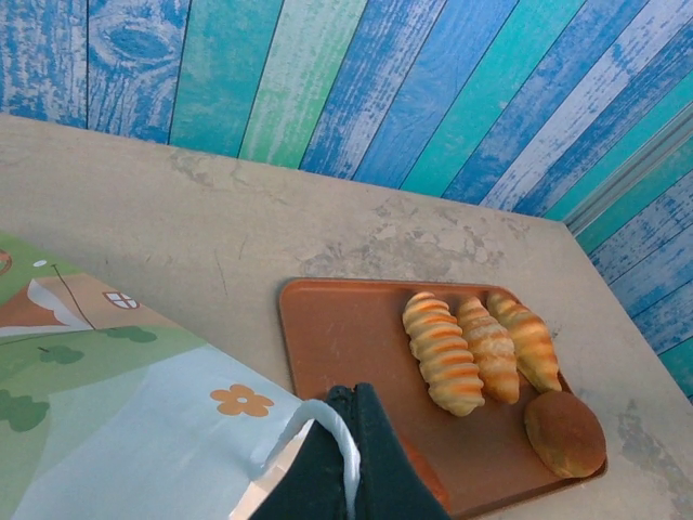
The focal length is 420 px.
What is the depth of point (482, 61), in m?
0.593
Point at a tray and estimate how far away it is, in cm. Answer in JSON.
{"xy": [344, 336], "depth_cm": 46.8}
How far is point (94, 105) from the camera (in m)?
0.507
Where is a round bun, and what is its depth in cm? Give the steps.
Position in the image: (564, 430)
Edge pixels: (534, 450), (596, 419)
Size in the image = √((596 − 534)² + (450 − 419)²) = 69 px
Real size ≈ 8.2 cm
Depth = focal length × real size / size in the image = 420 × 8.2 / 69 = 49.9 cm
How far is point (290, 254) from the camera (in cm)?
51.8
